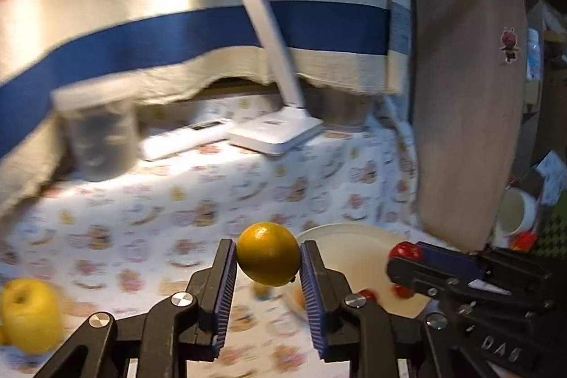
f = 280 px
Operator: Relative position in the image: is the plate at (354,250) right or left of the orange at (267,250)?
Robot: right
Operator: Does the orange at (267,250) have to move farther from or closer to the camera to get to the plate at (354,250)?
Robot: farther
Operator: Hey, quick question: would the orange at (267,250) be too wide for the gripper if the fingers open to 0.043 m? Yes or no?
Robot: No.
